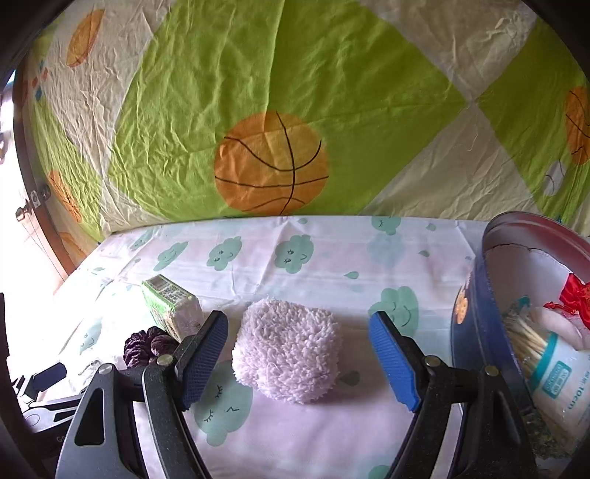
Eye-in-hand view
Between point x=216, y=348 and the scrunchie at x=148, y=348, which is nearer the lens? point x=216, y=348
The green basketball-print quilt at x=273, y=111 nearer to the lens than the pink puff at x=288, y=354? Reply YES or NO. NO
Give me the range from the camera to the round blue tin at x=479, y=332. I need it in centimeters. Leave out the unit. 9.6
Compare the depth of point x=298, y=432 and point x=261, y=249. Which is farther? point x=261, y=249
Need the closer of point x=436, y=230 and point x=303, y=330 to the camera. point x=303, y=330
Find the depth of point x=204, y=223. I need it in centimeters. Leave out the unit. 34.6
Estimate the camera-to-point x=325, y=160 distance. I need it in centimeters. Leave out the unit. 24.5
